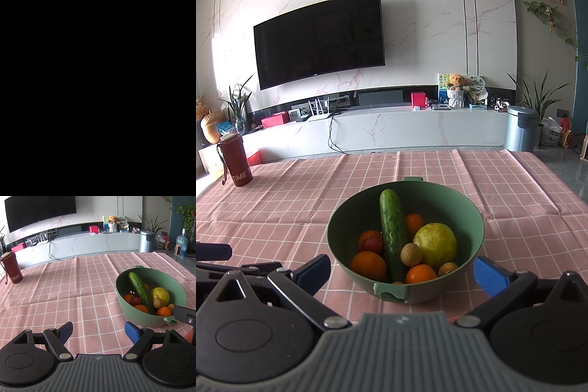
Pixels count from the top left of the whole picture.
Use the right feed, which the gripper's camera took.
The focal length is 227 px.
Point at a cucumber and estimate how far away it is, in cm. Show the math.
Pixel: (392, 229)
Edges: (382, 236), (408, 234)
Size in pixels = √((408 - 382)² + (236 - 234)²) = 26 px
Actual size ≈ 3.3 cm
Distance from the camera = focal length · actual size / size in pixels = 227 · 3.3 / 26 = 28.8 cm
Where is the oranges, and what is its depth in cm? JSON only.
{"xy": [368, 266], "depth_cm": 25.6}
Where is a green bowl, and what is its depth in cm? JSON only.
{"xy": [472, 222], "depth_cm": 28.9}
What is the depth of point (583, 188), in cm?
118.9
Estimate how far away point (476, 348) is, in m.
0.044
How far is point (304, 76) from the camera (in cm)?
158.2
